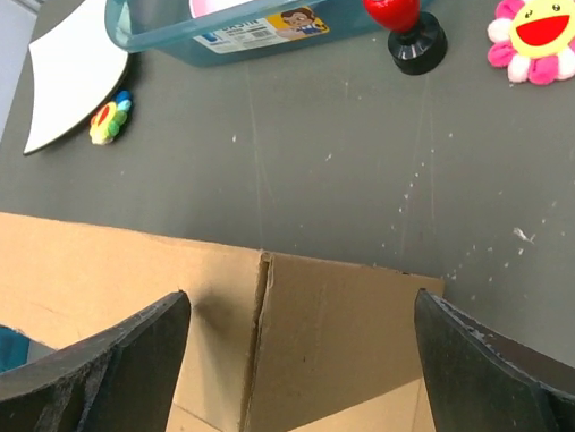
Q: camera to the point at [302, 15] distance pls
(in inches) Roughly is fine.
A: 14 inches
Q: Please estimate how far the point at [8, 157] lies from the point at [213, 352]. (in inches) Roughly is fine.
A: 28 inches
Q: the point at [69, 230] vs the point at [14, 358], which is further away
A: the point at [14, 358]
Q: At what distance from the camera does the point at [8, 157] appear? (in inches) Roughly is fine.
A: 28 inches
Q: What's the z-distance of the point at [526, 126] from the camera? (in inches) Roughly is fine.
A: 11 inches
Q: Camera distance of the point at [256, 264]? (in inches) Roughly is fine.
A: 5 inches
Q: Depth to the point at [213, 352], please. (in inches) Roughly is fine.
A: 6 inches
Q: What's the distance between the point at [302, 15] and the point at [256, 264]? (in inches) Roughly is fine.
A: 11 inches
